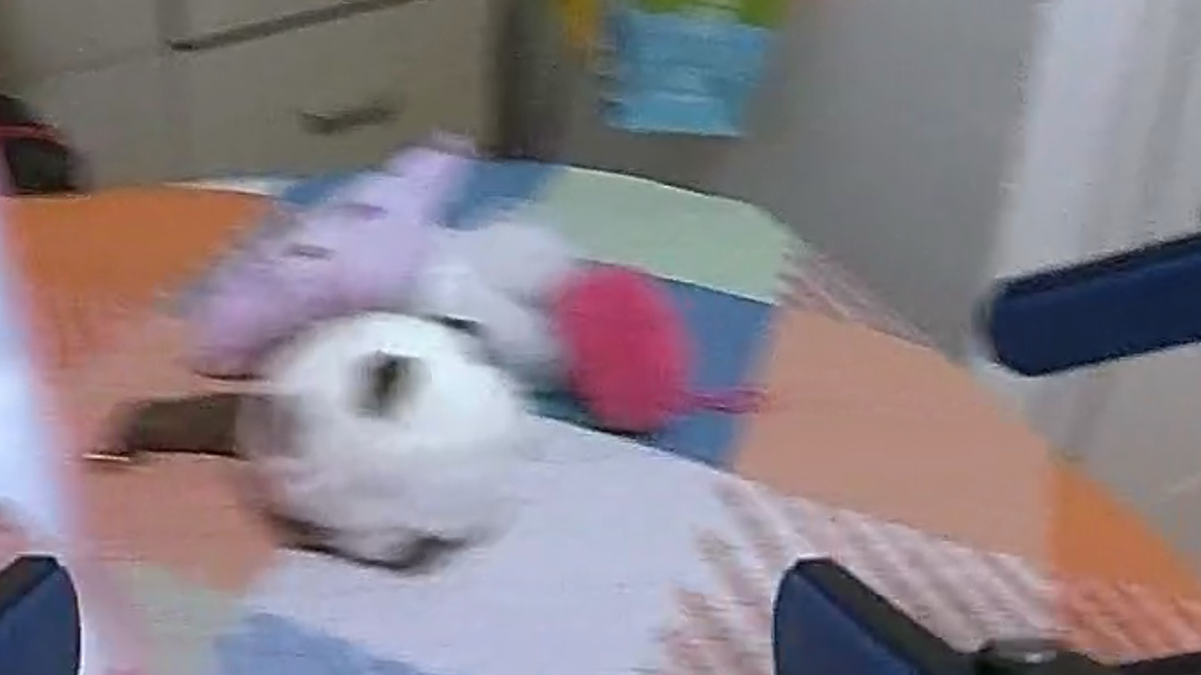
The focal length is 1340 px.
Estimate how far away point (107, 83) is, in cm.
118.1
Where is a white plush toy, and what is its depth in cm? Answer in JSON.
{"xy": [384, 434], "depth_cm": 38.8}
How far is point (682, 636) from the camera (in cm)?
39.1
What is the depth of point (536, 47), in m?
1.368
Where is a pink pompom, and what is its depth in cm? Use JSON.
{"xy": [623, 331], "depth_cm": 46.6}
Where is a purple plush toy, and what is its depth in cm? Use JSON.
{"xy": [356, 250], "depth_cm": 45.9}
